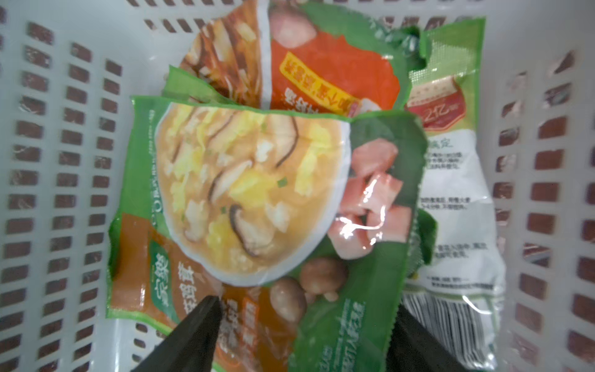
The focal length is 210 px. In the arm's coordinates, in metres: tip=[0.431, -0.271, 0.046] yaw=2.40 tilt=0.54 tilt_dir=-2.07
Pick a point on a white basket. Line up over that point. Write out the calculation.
White basket: at (65, 161)
Going straight down, the gripper lands at: (297, 302)
Error right in the image ≈ -0.121 m
Error up in the image ≈ 0.063 m
Image right, in the arm's axes = (cos(yaw), sin(yaw)) = (cos(2.40), sin(2.40)) = (-0.737, 0.675)
Image up, in the arm's axes = (-sin(yaw), cos(yaw)) = (-0.675, -0.737)
Move = error right × image right + error up × image up = -0.121 × (-0.737, 0.675) + 0.063 × (-0.675, -0.737) = (0.047, -0.128) m
New position = tip + move = (0.431, -0.271) + (0.047, -0.128) = (0.478, -0.399) m
Distance to move = √(0.047² + (-0.128)²) = 0.136 m
Lined up before moving (within 0.02 m)? 0.136 ≥ 0.02, so no
